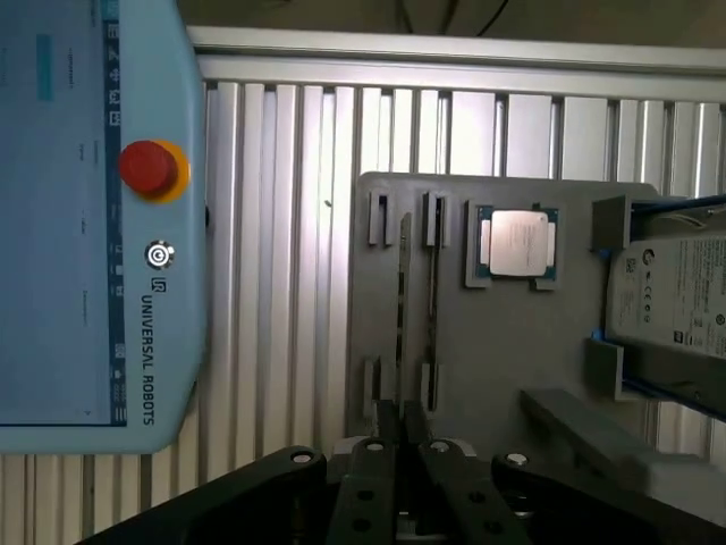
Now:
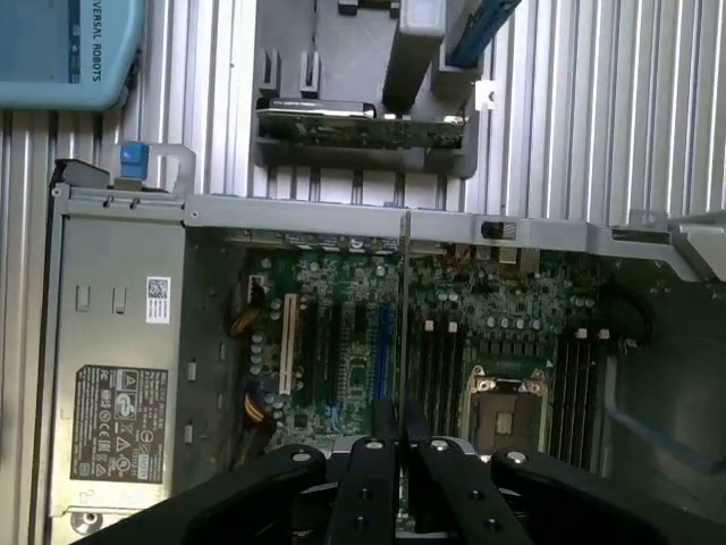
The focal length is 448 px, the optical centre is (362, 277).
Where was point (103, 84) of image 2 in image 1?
[157, 428]
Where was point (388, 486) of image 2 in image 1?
on the gripper
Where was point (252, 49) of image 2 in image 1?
[344, 334]
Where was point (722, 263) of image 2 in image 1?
out of view
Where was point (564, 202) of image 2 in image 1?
out of view
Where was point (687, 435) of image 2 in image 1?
out of view
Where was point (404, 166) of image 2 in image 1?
hidden
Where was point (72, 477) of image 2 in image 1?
out of view
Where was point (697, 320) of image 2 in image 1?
out of view
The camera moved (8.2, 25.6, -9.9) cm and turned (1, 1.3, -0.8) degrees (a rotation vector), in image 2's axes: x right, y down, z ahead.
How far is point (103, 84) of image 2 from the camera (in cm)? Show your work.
Same point in image 1: (157, 428)
Lens distortion: small
Without the rotation = (157, 428) rotated by (-1, -1.3, 0.8) degrees = (141, 435)
Shift in y = 435 - 84 = 351 px
Pixels from centre = 435 - 277 = 158 px
Depth = (focal length · move down - pixels from centre · move ahead) / shift = (448 · 25.6 - 158 · (-9.9)) / 351 = (11468.8 - (-1564.2)) / 351 = 13033 / 351 = 37.1 cm
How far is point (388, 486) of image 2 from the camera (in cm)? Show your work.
Same point in image 1: it moves with the camera, so can't triangulate
Estimated depth ≈ 8.9 cm
